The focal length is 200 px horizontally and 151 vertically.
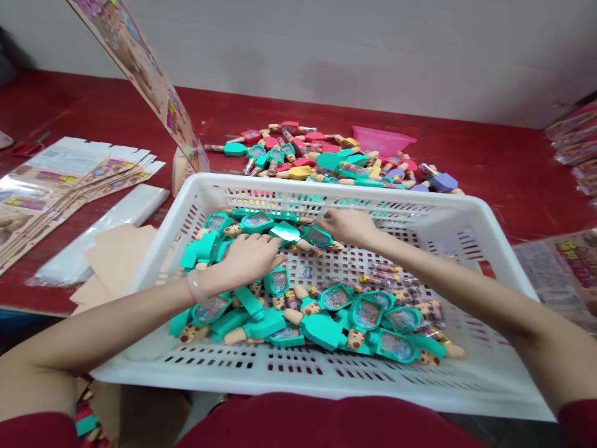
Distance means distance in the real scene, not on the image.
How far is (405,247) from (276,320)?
11.66 inches

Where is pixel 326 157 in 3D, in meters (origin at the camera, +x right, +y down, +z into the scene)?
(0.071, -0.236, 0.533)

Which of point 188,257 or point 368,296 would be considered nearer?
point 188,257

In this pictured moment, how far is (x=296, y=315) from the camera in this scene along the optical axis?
1.251ft

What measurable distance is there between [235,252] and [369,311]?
0.308 meters

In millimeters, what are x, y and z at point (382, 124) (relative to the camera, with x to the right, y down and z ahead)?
(345, -550, 854)

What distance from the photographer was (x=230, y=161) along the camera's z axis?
661mm

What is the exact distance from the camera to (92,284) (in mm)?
394

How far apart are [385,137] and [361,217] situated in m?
0.508

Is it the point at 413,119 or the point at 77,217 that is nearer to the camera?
the point at 77,217

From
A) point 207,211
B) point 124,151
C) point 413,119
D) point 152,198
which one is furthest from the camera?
point 413,119

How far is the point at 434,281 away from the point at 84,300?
0.665m

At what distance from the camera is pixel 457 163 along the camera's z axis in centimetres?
78.7

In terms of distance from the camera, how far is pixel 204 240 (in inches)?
15.14

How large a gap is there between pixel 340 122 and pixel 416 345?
101.9cm

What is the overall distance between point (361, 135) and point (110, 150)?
2.709 feet

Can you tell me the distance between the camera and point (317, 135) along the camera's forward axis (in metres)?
0.741

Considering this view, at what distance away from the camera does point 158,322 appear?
211mm

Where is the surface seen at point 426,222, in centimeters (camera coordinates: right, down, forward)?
(31.7, -0.3, 51.9)

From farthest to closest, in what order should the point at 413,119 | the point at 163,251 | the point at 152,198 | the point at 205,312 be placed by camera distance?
the point at 413,119
the point at 152,198
the point at 205,312
the point at 163,251

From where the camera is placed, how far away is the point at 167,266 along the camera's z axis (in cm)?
32.1

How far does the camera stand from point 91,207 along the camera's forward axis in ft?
1.667
